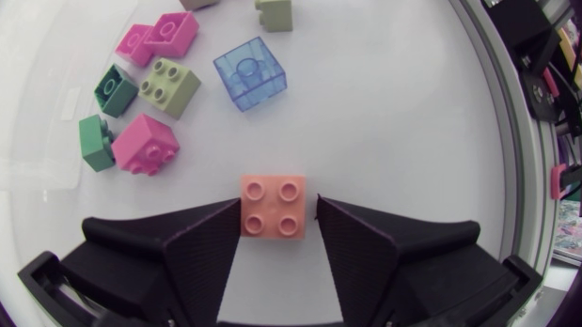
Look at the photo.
[INFO] d(the surface at 111,163, the surface at 427,51): 26.1 centimeters
[INFO] the surface at 123,52 observed depth: 11.8 centimeters
[INFO] Distance (the surface at 303,270, the surface at 245,320): 5.5 centimeters
[INFO] the surface at 111,163 depth value: 12.0 centimeters
[INFO] direct distance the surface at 290,164–the surface at 122,137: 10.1 centimeters
